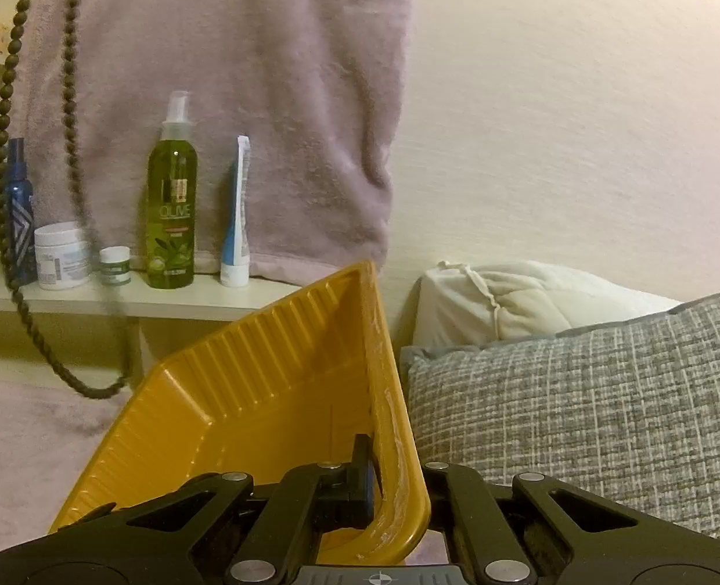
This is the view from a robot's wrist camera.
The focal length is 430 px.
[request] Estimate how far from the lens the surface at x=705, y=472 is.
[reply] ~0.171 metres
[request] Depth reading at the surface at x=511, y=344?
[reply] ~0.343 metres
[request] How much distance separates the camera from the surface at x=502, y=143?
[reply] ~0.448 metres
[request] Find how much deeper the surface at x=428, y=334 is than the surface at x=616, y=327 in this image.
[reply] ~0.163 metres
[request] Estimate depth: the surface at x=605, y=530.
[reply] ~0.060 metres
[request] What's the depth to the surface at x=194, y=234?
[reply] ~0.376 metres
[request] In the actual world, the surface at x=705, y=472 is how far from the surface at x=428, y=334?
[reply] ~0.313 metres
